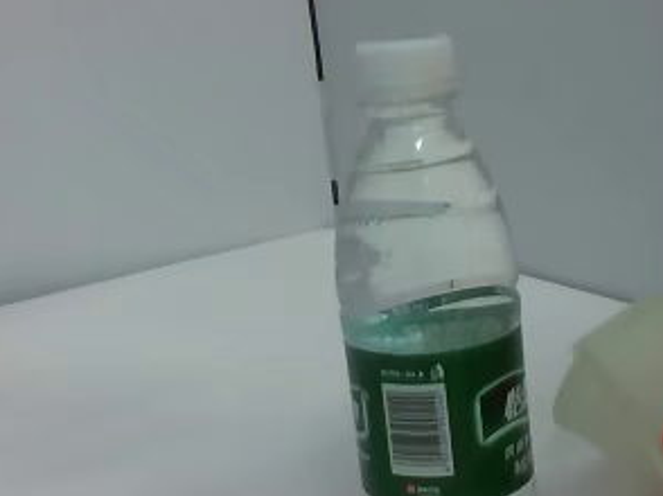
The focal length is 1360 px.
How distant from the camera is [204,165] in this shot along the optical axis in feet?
3.06

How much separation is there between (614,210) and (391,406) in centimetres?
31.6

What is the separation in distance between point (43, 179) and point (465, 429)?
0.52 metres

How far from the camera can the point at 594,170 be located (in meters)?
0.72

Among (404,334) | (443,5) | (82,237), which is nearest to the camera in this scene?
(404,334)

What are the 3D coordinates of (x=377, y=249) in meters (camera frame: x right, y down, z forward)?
(0.015, 0.000, 0.429)

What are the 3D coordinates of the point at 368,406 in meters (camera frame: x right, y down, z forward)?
(0.012, 0.052, 0.443)

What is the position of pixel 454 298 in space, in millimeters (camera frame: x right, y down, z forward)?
(38, 16, 425)

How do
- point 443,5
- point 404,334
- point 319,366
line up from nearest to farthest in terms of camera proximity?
point 404,334 → point 319,366 → point 443,5

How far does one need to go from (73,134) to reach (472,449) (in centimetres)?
52.1

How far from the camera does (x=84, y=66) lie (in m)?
0.88

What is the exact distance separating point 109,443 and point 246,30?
1.279 ft

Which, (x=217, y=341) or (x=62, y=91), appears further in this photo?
(x=62, y=91)

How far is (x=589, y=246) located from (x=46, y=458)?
1.015ft

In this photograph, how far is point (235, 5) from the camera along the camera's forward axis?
0.92m

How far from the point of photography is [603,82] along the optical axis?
696 mm

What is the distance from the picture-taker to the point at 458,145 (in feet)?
1.42

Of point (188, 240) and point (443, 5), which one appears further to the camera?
point (188, 240)

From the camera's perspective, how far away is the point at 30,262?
89.3 centimetres

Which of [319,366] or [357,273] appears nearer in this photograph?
[357,273]

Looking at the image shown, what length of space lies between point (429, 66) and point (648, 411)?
0.515ft

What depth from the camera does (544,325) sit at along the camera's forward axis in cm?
70.4

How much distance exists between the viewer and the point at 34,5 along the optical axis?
0.86 metres
